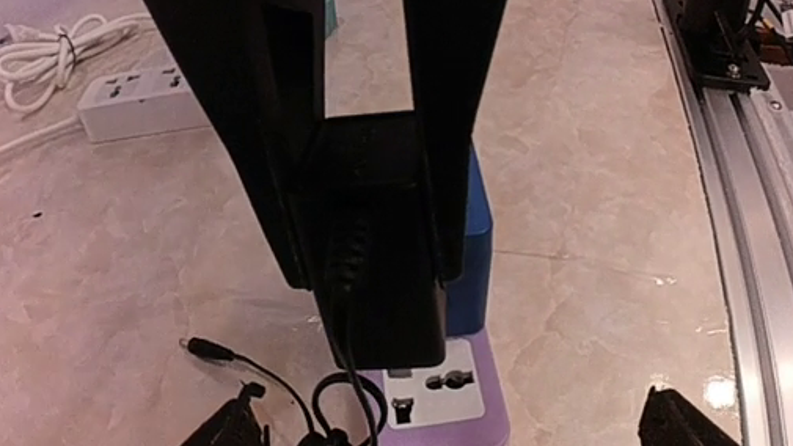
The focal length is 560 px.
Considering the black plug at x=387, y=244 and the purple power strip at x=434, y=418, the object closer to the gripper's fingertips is the black plug.
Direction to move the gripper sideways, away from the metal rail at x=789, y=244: left.
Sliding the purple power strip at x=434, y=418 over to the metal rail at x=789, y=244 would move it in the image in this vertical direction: up.
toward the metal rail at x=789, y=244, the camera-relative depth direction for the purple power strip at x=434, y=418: farther
